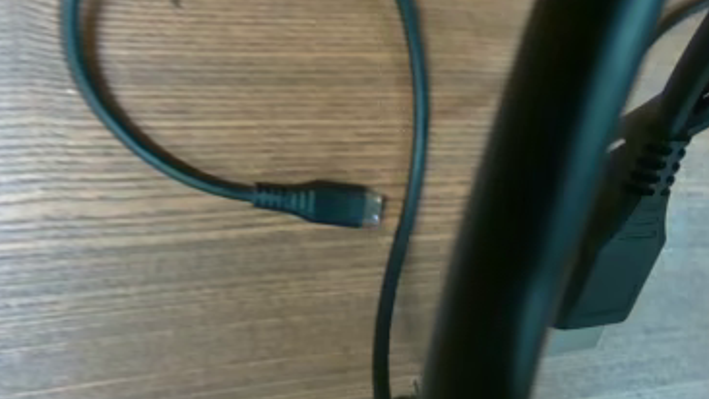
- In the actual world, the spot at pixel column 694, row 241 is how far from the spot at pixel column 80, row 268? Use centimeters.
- 24.9 cm
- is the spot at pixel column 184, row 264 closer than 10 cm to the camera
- no
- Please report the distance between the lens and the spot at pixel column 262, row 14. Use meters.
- 0.222 m
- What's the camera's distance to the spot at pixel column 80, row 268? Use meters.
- 0.217 m
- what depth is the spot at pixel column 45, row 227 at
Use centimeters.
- 21.4 cm
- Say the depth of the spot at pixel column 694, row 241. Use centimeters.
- 26.9 cm
